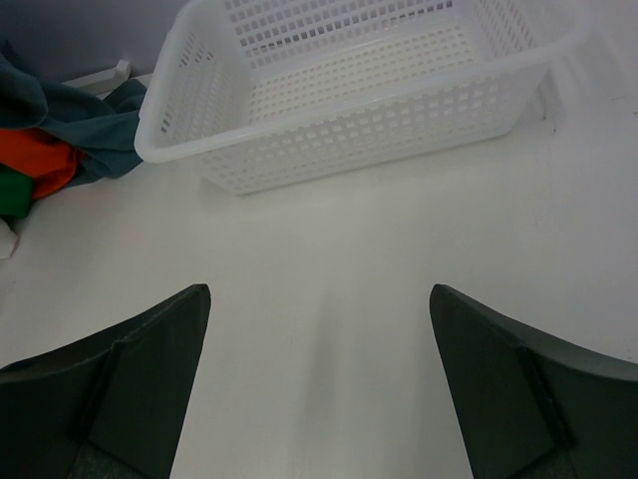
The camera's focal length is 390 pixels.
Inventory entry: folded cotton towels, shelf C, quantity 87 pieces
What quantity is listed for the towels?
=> The listed quantity is 87 pieces.
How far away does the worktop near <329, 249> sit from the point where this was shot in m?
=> Looks like 0.334 meters.
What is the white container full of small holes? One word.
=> Basket
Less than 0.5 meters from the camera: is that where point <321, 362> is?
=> yes
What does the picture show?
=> The picture shows a robot gripper's view of a white surface with an empty white plastic basket and some colourful fabric at the left.
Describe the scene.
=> An empty white plastic basket with perforated sides sits on a plain white surface. To the left is a pile of cloth in teal, orange and green. Two dark gripper fingers reach in from the bottom corners, with nothing between them.
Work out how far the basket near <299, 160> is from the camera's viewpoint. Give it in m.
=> Close to 0.335 meters.
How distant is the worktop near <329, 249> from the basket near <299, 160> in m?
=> Approximately 0.081 meters.
